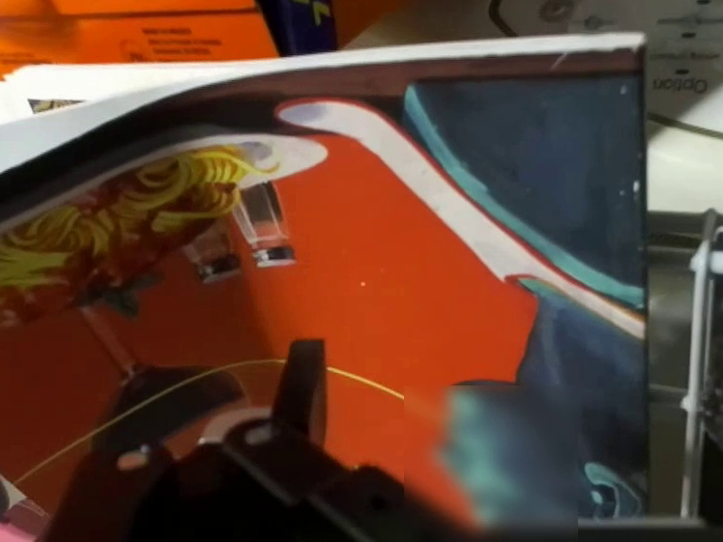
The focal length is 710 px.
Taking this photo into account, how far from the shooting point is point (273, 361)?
226mm

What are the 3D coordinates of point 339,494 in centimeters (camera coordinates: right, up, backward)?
(-0.3, -2.9, -9.3)

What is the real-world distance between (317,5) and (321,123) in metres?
0.095

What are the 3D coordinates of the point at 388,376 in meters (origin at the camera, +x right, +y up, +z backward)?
(0.008, -0.032, -0.217)

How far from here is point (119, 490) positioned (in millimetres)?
102

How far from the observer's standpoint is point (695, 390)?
202 millimetres

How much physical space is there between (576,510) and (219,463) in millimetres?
140

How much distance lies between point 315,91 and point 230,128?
26 millimetres

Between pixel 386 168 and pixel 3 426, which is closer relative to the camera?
pixel 386 168

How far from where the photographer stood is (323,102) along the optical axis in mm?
168

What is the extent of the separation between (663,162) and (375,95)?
22.3cm

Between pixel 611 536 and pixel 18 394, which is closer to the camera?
pixel 611 536

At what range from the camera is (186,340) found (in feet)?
0.716

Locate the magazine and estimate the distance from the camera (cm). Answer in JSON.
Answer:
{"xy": [362, 242], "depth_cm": 19.1}

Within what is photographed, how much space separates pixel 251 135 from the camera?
179 millimetres

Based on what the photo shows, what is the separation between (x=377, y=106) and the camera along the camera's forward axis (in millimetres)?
164

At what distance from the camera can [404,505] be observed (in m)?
0.091
